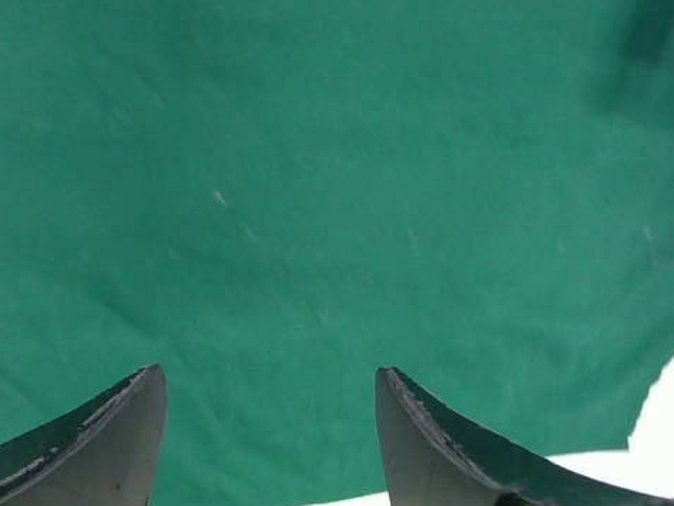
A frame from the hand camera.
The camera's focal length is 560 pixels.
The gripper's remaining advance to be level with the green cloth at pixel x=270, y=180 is 14.4 centimetres.
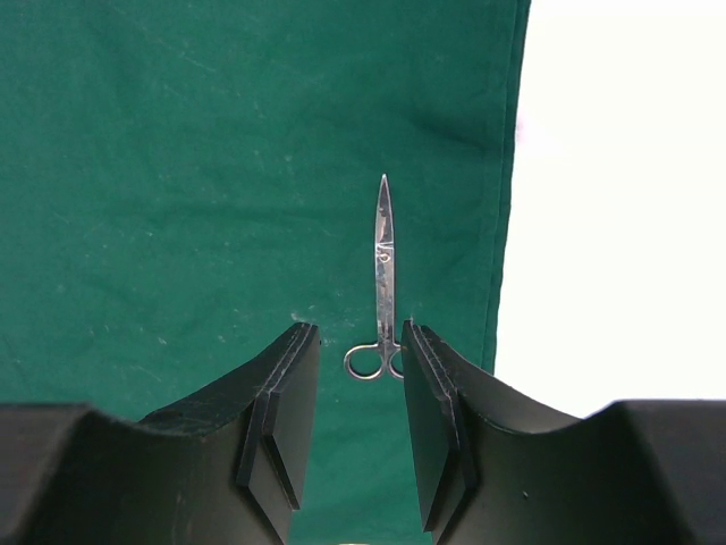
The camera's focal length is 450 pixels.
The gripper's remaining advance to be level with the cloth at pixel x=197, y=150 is 10.9 centimetres.
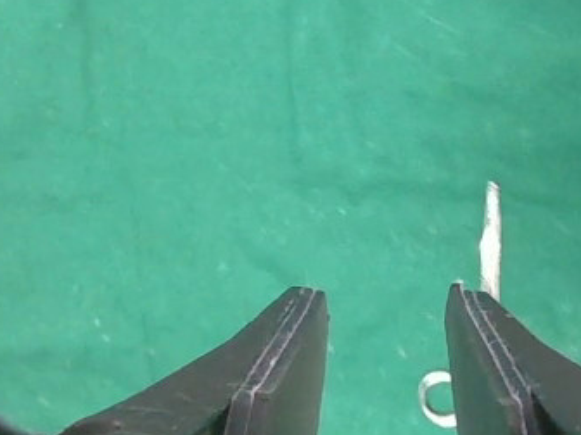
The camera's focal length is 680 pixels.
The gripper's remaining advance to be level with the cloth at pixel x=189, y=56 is 16.6 centimetres.
